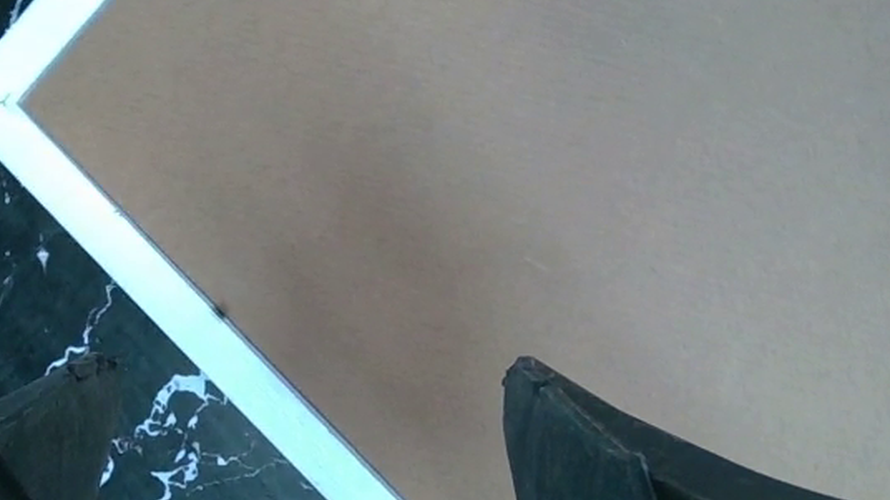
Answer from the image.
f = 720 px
Question: Along the gripper's forward direction, how far do the fingertips have left to the brown fibreboard backing? Tell me briefly.
Answer: The brown fibreboard backing: 97 mm.

Question: does the tool need to go right to center on the brown fibreboard backing
Yes or no?
Answer: Yes.

